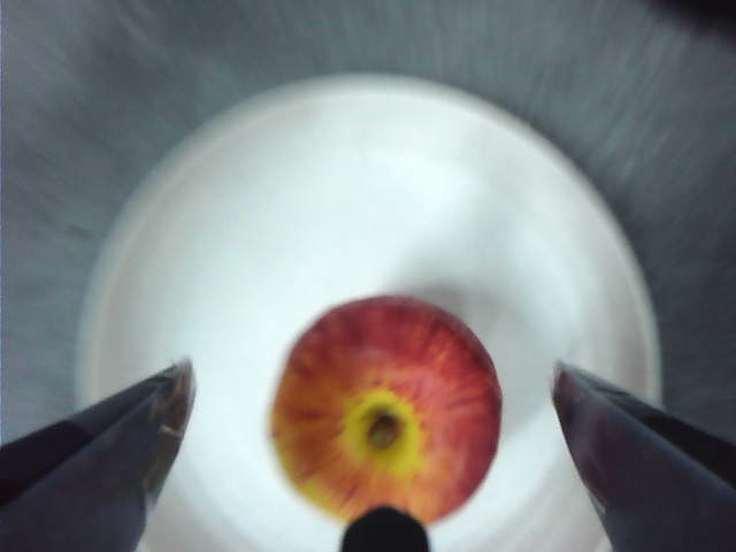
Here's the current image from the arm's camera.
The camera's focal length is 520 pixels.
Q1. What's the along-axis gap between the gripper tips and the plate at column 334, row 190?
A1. ~85 millimeters

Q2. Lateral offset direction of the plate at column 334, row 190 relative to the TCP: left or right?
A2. left

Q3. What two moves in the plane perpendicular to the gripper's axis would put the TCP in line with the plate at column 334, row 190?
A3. 17 millimeters left, then 30 millimeters up

